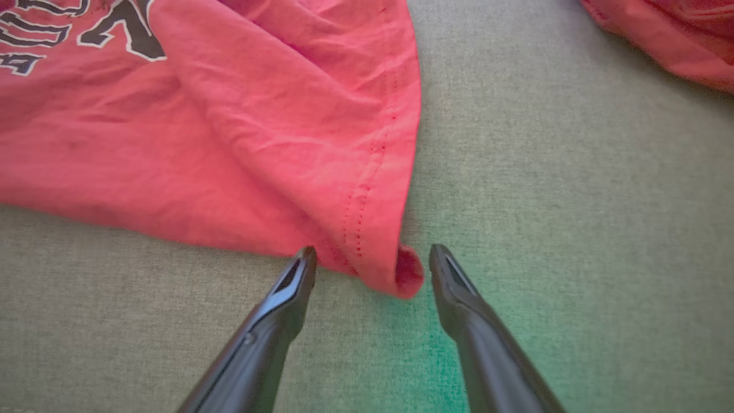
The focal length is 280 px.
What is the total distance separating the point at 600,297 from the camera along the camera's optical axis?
110 millimetres

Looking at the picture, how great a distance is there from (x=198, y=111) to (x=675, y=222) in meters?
0.22

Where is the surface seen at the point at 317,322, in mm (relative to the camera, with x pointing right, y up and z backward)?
(-20, -37, -113)

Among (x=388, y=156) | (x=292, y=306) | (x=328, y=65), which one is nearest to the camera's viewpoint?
(x=292, y=306)

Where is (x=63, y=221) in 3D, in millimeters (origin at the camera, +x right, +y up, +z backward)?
(-144, 4, -128)

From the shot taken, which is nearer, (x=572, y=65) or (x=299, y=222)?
(x=299, y=222)

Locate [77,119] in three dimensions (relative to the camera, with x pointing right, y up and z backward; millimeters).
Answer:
(-144, 55, -133)

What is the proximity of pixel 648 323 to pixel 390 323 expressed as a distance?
0.10m

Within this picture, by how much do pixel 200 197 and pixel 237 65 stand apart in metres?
0.06

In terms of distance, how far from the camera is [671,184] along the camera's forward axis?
0.12 m

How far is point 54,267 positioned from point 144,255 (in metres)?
0.05

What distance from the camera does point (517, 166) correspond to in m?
0.13

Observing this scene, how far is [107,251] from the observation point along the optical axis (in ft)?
0.41

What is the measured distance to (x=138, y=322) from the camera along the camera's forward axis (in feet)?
0.38

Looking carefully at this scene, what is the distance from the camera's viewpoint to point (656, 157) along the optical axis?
0.13m

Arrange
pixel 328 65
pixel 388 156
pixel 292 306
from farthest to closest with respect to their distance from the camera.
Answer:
1. pixel 328 65
2. pixel 388 156
3. pixel 292 306

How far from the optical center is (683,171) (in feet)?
0.41

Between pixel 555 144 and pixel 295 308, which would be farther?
pixel 555 144

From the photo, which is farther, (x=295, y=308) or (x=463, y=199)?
(x=463, y=199)

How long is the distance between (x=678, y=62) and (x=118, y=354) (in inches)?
11.86

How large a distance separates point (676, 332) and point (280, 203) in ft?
0.55

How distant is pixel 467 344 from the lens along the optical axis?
7.2 cm

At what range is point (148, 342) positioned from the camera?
11.4 centimetres
